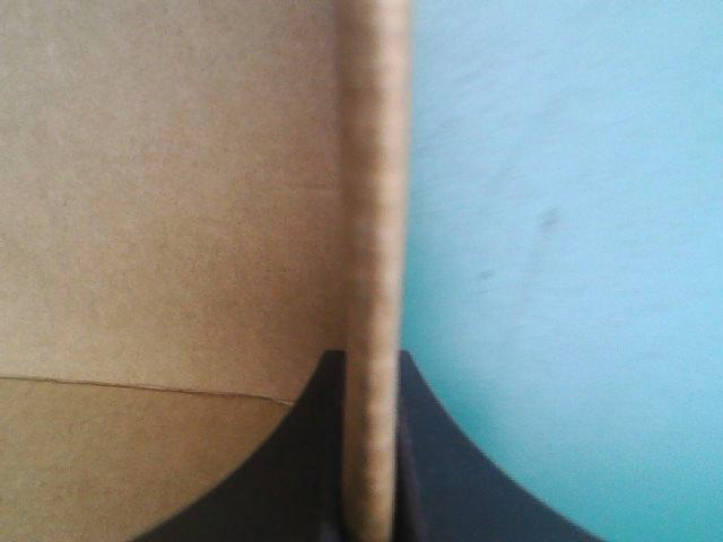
distance camera the spot at (538, 516)
Options: 65 mm | 128 mm
65 mm
Give the depth of the spot at (471, 465) relative to the camera.
Options: 127 mm | 208 mm | 77 mm
77 mm
Depth to the spot at (321, 402), please.
Options: 94 mm | 156 mm
94 mm
Guess how far the spot at (433, 503) is from the lens.
Options: 33 mm | 67 mm
67 mm
Length of the straight line joining the spot at (427, 491) and the spot at (538, 516), in millimetres?
13 mm
